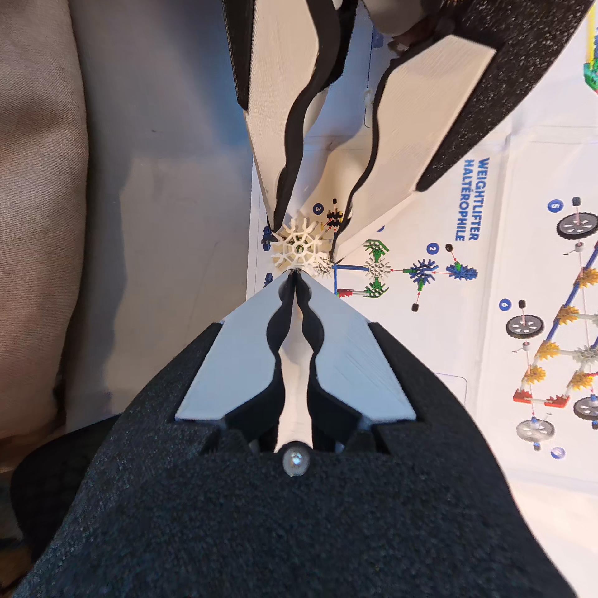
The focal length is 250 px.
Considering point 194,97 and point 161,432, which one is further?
point 194,97

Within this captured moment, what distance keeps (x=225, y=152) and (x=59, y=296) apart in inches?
5.75

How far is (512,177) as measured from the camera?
0.441 ft

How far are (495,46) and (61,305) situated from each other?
0.807 feet

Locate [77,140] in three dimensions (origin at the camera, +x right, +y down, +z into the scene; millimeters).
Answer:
(-147, -106, 167)

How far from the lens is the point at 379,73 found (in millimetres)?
143

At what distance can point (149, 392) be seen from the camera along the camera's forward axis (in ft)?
0.228

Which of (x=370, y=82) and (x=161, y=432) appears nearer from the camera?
(x=161, y=432)

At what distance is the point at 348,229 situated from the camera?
0.122 meters

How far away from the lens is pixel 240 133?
0.530 feet

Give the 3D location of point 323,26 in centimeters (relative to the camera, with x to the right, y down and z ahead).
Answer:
(0.8, -8.6, 7.9)

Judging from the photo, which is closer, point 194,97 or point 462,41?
point 462,41

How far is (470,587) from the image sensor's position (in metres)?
0.037

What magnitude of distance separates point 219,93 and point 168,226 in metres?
0.093

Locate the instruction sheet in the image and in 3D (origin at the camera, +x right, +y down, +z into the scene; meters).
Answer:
(469,323), at (0.098, 0.014, 0.145)

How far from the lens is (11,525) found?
1.168m

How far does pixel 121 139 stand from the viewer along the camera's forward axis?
17.8 centimetres

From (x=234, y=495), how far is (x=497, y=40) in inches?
4.76
